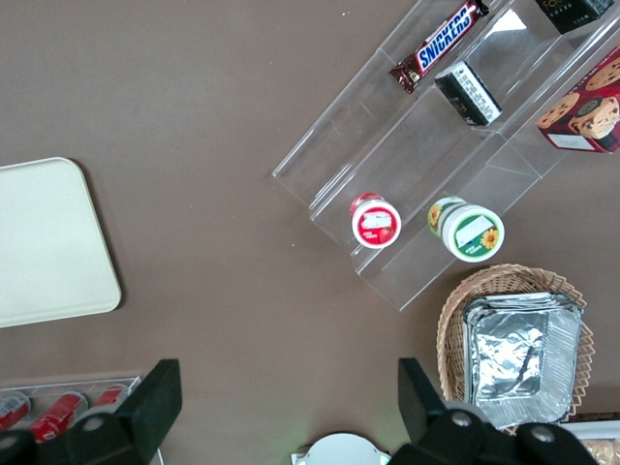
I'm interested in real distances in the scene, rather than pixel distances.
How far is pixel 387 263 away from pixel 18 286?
0.627 metres

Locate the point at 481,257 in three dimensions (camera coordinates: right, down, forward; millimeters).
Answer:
(164, 24, 364)

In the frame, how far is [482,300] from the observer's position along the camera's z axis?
0.553 m

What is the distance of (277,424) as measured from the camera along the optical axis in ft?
2.296

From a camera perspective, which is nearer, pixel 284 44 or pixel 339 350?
pixel 284 44

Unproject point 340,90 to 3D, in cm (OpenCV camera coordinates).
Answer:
(3.8, -20.9, 54.7)

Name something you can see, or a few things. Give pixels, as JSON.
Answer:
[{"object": "clear acrylic steps", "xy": [427, 184]}]

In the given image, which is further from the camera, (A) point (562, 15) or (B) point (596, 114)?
(A) point (562, 15)

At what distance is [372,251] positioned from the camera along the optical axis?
0.459 meters

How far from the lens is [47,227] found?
0.611 metres

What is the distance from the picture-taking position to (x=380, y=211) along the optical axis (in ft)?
1.380

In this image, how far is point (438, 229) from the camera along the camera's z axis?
1.307 ft

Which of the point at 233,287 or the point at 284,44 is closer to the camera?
the point at 284,44

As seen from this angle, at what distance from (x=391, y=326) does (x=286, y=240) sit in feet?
0.772

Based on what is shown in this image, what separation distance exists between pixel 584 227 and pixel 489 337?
0.233 m

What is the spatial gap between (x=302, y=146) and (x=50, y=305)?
1.700 ft

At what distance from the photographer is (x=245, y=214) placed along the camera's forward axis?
59.9 cm

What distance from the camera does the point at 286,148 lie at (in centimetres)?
57.1
